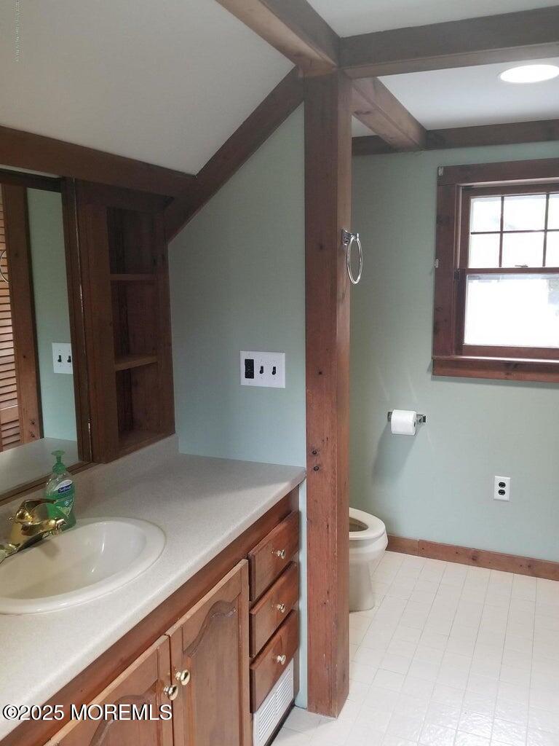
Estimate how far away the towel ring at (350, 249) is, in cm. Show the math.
Edge pixels: (347, 230), (356, 285)
Real span ≈ 16.6 cm
Span in the image = √((356 - 347)² + (285 - 230)²) = 56 px
Focal length ≈ 560 px
Depth = focal length · real span / span in the image = 560 · 16.6 / 56 = 166.0 cm
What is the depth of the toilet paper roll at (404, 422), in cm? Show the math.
Edge pixels: (389, 422), (416, 422)
Real span ≈ 13.3 cm
Span in the image = 416 - 389 = 27 px
Depth = focal length · real span / span in the image = 560 · 13.3 / 27 = 275.9 cm
